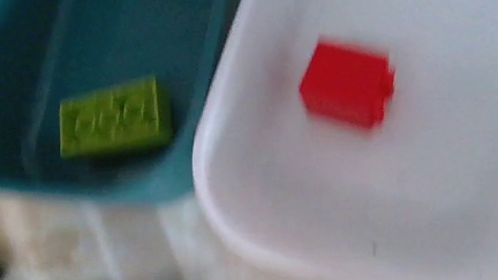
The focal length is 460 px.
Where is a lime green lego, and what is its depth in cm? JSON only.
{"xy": [121, 119], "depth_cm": 26.6}
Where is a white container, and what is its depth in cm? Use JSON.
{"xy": [467, 203], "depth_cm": 23.2}
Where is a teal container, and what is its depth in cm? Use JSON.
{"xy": [67, 10], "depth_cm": 31.9}
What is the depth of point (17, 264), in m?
0.285
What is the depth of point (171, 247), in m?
0.265
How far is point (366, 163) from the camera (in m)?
0.249
